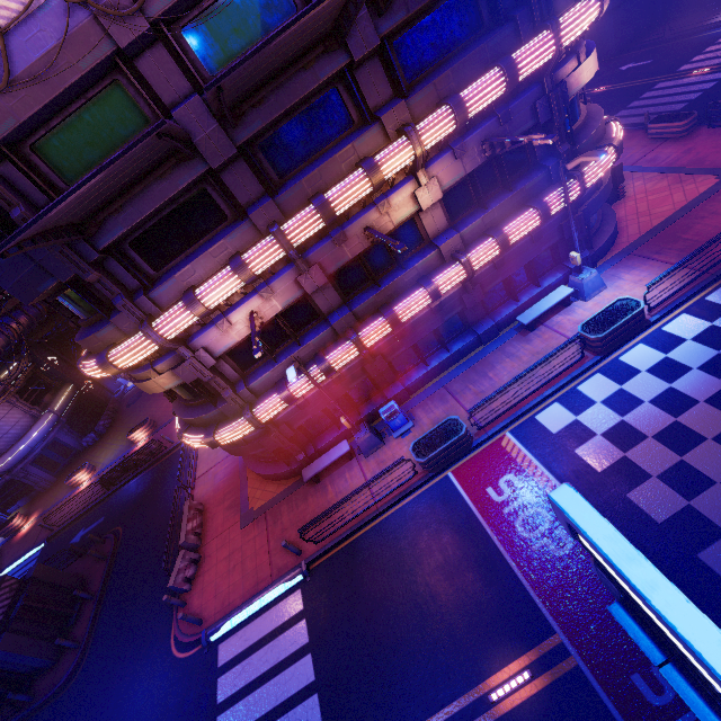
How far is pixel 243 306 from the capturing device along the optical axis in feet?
41.1

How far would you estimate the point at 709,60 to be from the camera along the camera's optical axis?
24109 millimetres

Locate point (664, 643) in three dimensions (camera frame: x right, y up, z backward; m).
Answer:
(3.06, -2.85, -3.63)

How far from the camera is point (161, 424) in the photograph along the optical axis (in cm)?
2930

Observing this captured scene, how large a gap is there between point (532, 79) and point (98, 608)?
29698 mm

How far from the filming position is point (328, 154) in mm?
11336

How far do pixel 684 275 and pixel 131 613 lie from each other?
27.3 m

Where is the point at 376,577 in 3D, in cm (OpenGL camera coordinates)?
(55, -730, -1214)

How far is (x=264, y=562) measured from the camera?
14.7 meters

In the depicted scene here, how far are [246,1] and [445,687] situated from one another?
61.1 feet

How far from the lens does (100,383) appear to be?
39938 mm

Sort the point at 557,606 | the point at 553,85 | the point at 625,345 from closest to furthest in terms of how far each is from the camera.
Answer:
1. the point at 557,606
2. the point at 553,85
3. the point at 625,345

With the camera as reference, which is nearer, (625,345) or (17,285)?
(17,285)

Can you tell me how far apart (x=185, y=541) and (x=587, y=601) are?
16058 mm

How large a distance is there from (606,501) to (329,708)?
32.3 feet

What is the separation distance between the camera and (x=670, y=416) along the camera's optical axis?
1088 cm

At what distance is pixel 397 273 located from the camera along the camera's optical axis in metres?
13.9

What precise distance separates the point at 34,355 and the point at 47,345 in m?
2.44

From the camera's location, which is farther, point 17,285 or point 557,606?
point 17,285

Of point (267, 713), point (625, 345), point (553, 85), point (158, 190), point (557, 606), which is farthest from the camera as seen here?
point (625, 345)

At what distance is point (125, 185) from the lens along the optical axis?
955 centimetres

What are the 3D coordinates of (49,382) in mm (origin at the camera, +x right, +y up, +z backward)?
(-30836, -2175, -35688)

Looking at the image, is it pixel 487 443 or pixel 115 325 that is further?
pixel 487 443
